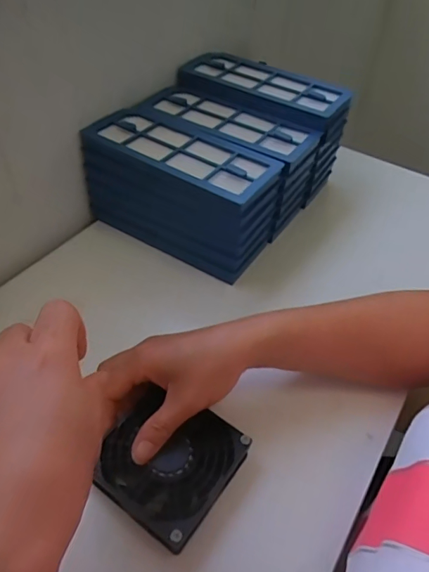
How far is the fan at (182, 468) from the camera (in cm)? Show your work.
Opposite edges: (213, 411), (135, 521)
Physical size ≈ 10.3 cm
Apparent size = sqrt((213 - 135)^2 + (521 - 411)^2) = 135 px
Focal length ≈ 450 px
Depth = focal length * physical size / apparent size = 450 * 10.3 / 135 = 34.3 cm
